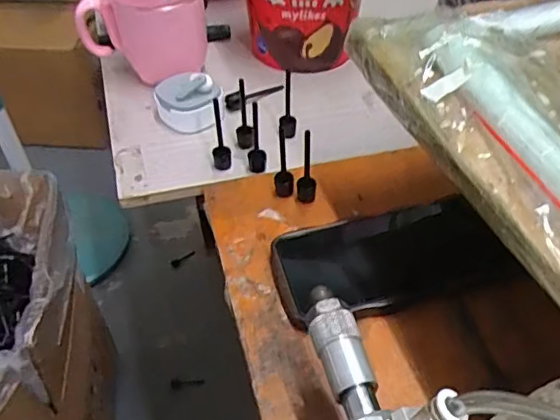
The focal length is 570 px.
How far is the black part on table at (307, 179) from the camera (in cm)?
42.5
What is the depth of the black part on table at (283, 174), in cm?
44.0
